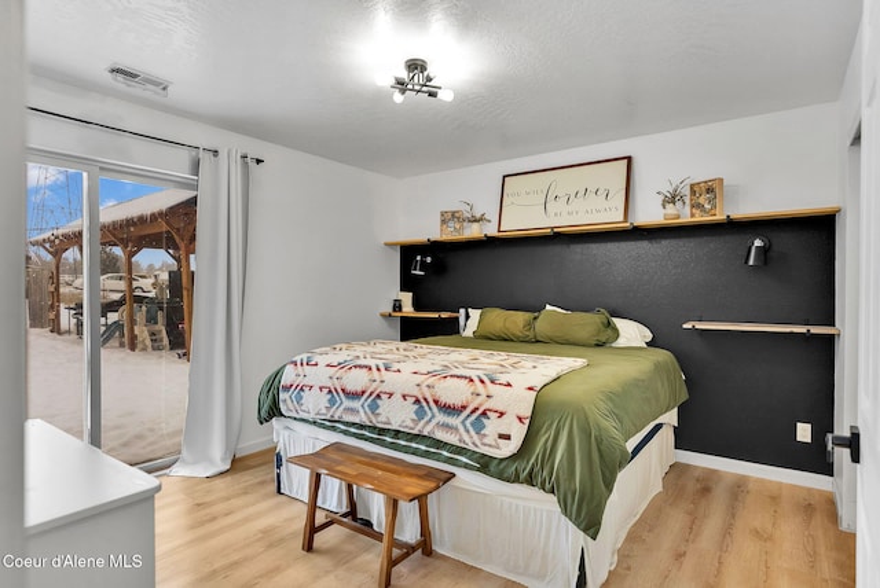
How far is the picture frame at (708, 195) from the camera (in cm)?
328.3
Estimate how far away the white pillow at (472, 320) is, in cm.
427.1
